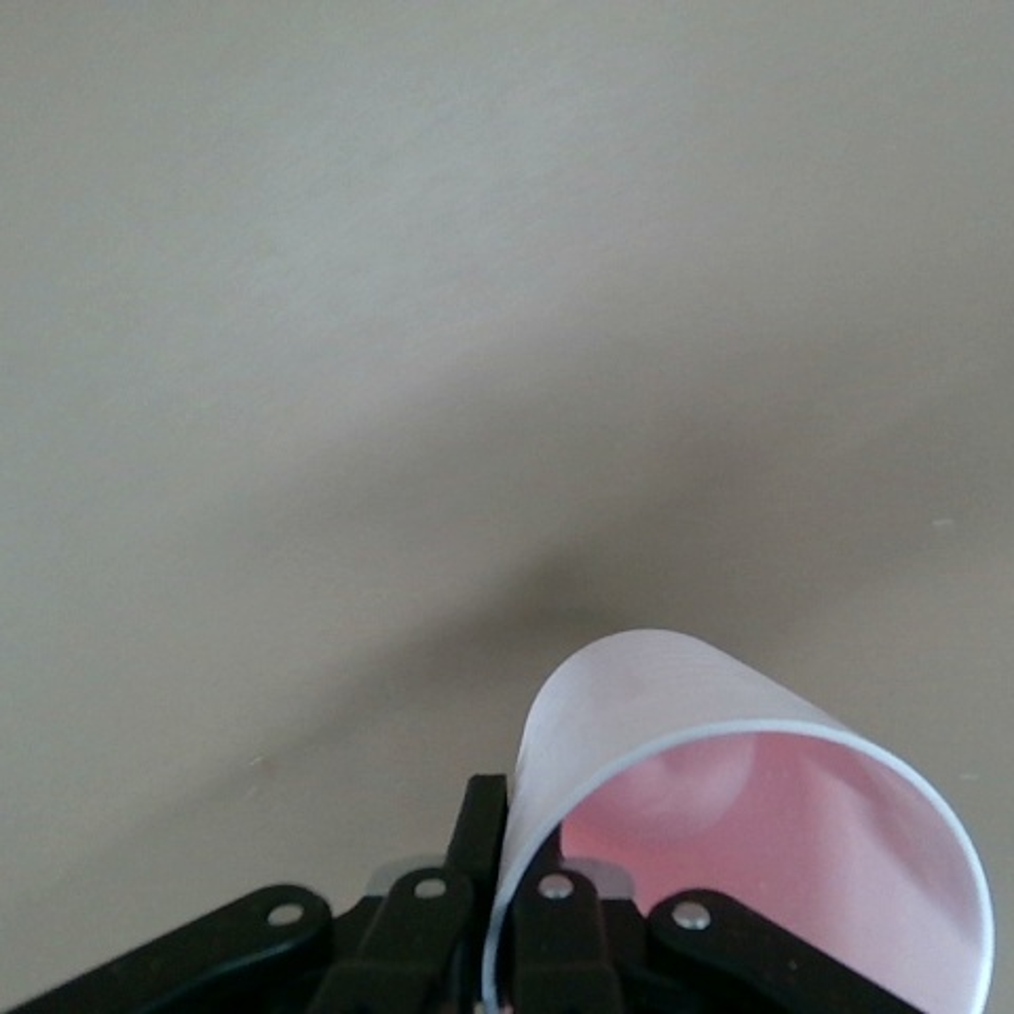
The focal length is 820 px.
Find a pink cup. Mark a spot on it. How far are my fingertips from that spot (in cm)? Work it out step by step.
Where the fingertips would meet: pixel (512, 825), depth ≈ 16.4 cm
Pink cup: pixel (681, 770), depth ≈ 21.2 cm
Forward = object depth - fingertip depth = 21.2 - 16.4 = 4.8 cm
Right of the fingertips ≈ 4.1 cm
Down from the fingertips ≈ 0.3 cm
Total distance = √(forward² + right² + down²) = √(4.8² + 4.1² + 0.3²) = 6.3 cm
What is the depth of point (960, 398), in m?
0.29
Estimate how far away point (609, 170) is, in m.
0.26
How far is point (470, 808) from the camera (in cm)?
14.6
